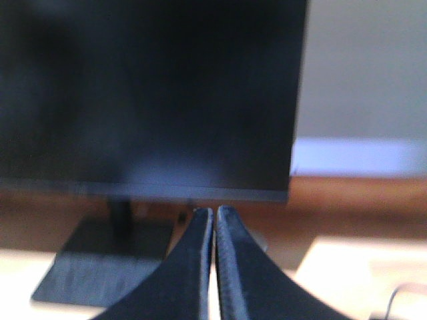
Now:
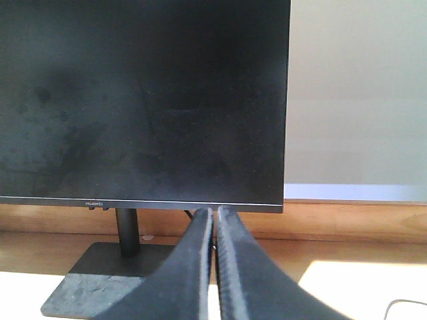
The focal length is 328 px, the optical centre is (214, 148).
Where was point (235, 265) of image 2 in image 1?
on the gripper
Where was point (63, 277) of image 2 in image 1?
[54, 260]
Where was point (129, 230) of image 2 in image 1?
[120, 208]
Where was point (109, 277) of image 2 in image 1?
[102, 257]
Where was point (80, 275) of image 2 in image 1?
[71, 255]
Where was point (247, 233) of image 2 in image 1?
on the gripper
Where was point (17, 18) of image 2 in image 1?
out of view
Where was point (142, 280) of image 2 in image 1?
[136, 260]
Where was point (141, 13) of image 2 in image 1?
out of view
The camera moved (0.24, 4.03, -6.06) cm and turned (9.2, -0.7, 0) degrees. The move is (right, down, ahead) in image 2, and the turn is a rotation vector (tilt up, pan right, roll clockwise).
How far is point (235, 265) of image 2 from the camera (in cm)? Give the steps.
Same point in image 1: it moves with the camera, so can't triangulate
Depth by eye ≈ 8.0 cm
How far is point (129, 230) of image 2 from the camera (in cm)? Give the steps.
Same point in image 1: (120, 208)
Lens distortion: small
Without the rotation = (120, 208) rotated by (-9.2, 0.7, 0) degrees = (120, 264)
Parallax in y = 264 − 230 = 34 px
Pixels from centre = 264 − 148 = 116 px
Depth = (focal length × move down − pixels from centre × move ahead) ÷ parallax = (328 × 4.03 − 116 × (-6.06)) ÷ 34 = (1321.84 − (-702.96)) ÷ 34 = 2024.8 ÷ 34 = 59.6 cm
